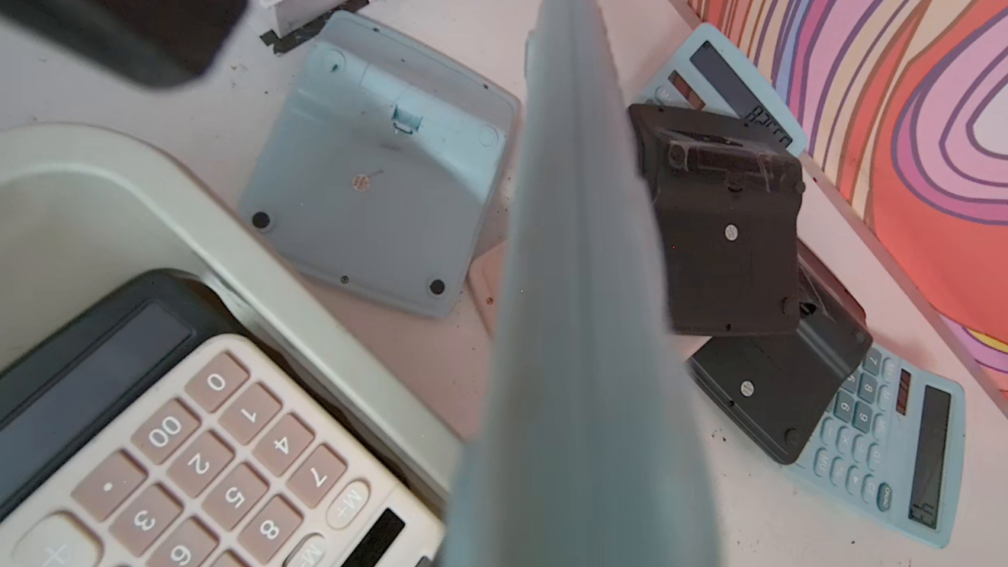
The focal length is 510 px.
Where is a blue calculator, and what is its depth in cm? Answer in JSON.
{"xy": [885, 446], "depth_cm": 37.9}
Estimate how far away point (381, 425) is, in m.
0.140
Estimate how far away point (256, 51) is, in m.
0.280
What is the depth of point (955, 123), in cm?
39.1
